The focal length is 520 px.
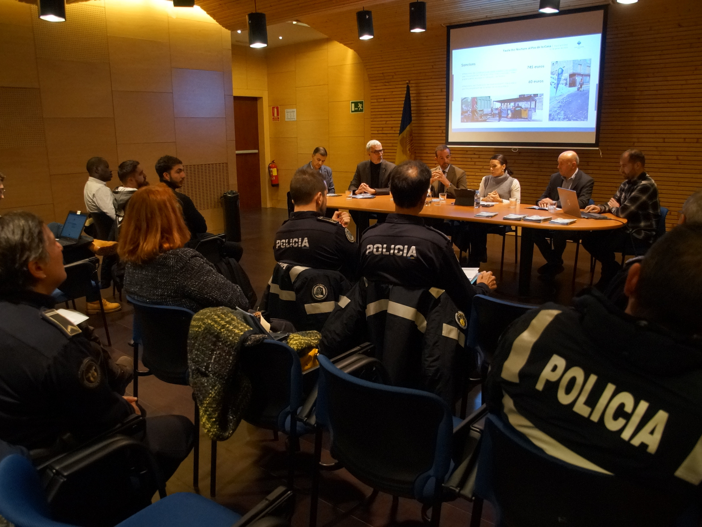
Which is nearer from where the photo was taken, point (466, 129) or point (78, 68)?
point (78, 68)

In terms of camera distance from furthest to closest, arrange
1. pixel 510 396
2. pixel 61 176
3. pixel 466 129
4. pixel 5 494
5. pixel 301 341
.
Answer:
1. pixel 466 129
2. pixel 61 176
3. pixel 301 341
4. pixel 510 396
5. pixel 5 494

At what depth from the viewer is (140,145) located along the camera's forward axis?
7.32 m

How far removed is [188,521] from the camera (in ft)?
4.69

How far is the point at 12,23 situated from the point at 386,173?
478 centimetres

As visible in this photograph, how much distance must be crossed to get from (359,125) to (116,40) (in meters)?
4.38

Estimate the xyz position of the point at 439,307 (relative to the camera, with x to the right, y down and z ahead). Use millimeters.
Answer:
(378, 186, 2212)

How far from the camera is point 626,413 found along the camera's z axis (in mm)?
1094

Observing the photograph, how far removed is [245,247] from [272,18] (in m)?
3.25

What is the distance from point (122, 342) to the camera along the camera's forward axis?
157 inches

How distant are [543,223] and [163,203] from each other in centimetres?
332

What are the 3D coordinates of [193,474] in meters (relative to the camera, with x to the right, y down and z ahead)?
(-0.73, 0.98, 2.41)

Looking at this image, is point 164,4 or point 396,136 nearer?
point 164,4

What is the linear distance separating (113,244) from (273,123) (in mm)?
7466

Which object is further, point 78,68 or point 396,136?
point 396,136

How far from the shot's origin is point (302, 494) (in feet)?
7.59

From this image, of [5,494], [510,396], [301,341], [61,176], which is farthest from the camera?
[61,176]

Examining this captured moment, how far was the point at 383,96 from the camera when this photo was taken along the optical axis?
909cm

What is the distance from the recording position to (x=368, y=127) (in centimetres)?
969

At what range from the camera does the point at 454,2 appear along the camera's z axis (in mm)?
7121

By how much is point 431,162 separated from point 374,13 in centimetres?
248

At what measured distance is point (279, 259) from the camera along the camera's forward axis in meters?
2.92

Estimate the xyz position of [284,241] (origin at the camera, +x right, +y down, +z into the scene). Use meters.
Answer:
(-0.37, -0.12, 2.86)
